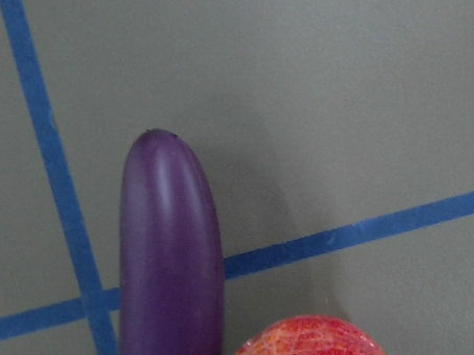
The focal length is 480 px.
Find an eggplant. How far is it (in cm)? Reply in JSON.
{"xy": [172, 261], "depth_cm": 18.1}
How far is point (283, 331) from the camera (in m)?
0.170
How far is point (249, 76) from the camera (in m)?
0.216
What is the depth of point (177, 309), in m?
0.179
